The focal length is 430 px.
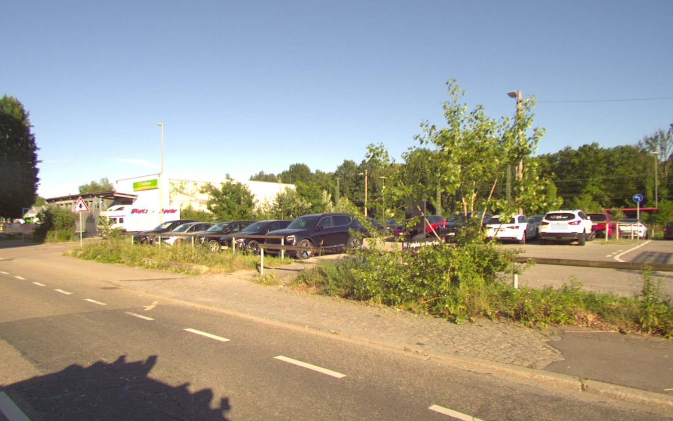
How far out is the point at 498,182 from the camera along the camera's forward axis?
823 centimetres

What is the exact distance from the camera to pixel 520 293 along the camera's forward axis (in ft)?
23.0

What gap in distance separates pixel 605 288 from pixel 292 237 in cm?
964

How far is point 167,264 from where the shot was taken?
1401 centimetres

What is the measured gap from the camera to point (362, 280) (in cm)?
887

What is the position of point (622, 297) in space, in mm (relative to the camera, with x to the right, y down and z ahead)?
(4425, 1314, 7063)

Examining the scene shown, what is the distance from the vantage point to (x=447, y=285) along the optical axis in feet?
24.9

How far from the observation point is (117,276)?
45.9 feet

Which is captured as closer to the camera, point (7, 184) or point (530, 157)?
point (530, 157)

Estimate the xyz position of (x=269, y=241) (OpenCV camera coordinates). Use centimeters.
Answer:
(-240, 105, 1503)

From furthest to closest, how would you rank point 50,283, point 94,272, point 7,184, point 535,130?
point 7,184
point 94,272
point 50,283
point 535,130

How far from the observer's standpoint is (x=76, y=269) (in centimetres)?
1675

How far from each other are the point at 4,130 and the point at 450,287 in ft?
165

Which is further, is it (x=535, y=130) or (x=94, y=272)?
(x=94, y=272)

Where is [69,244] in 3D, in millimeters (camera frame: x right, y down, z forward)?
(-25781, 3211, 39438)

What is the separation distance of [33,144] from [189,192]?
1930 cm

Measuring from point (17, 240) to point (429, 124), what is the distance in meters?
48.9

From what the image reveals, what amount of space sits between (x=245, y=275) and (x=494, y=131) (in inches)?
325

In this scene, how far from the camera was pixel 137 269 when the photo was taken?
14.7 meters

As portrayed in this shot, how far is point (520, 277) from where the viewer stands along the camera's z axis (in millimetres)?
7486

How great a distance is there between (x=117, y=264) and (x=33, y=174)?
37.9 meters

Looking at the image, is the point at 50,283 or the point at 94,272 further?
the point at 94,272

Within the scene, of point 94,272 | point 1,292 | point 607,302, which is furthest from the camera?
point 94,272
